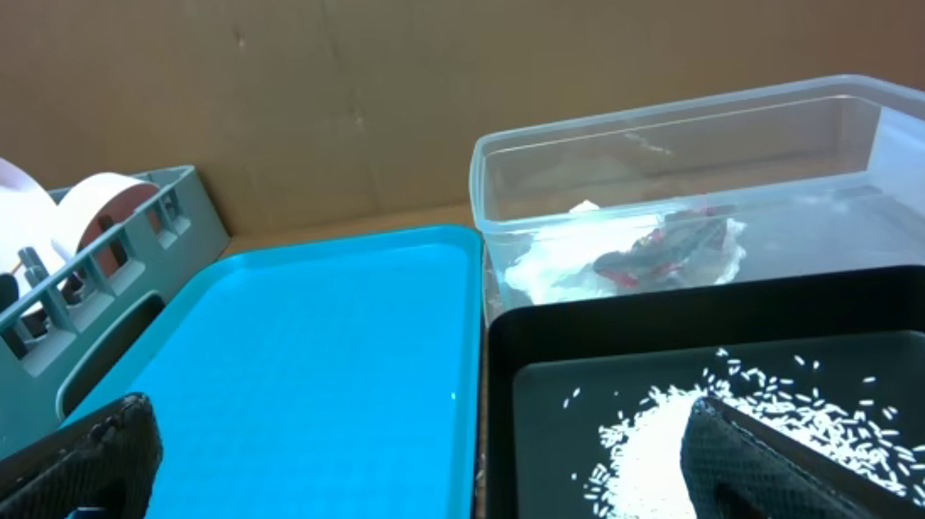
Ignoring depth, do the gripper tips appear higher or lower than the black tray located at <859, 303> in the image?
lower
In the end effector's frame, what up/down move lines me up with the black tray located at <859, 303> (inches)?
down 4.1 in
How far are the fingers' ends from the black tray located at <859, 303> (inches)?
about 13.7 in
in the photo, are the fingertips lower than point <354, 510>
no
